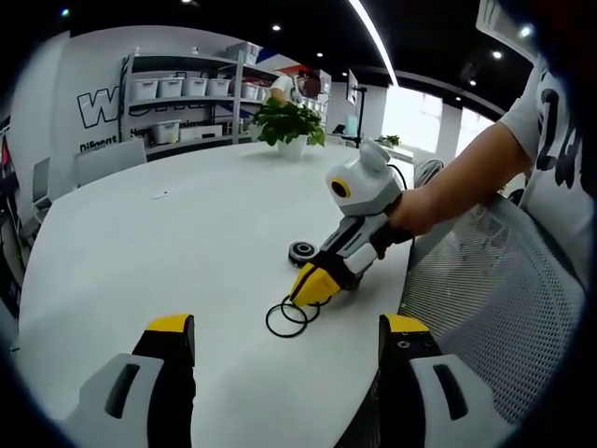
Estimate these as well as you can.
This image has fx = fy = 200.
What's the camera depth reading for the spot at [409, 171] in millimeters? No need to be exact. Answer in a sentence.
As far as I can tell, the spot at [409, 171] is 1174 mm from the camera.
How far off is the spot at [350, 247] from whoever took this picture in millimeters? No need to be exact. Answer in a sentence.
The spot at [350, 247] has a depth from the camera of 199 mm.
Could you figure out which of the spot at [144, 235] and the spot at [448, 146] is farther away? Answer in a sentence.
Looking at the spot at [144, 235] and the spot at [448, 146], the one further back is the spot at [448, 146].
